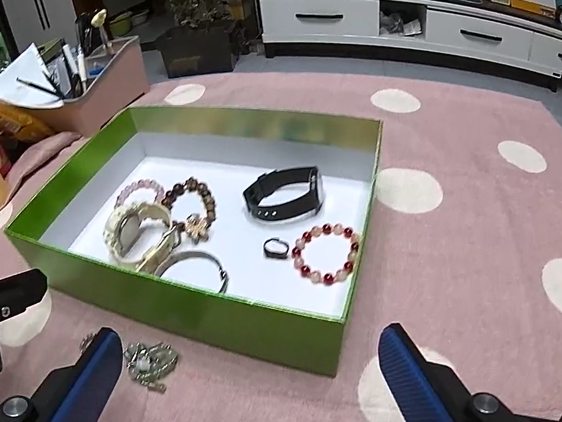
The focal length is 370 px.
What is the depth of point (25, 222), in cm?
27.9
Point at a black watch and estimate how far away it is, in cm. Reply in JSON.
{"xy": [269, 182], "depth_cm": 34.6}
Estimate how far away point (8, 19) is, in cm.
220.2
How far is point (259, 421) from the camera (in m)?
0.208
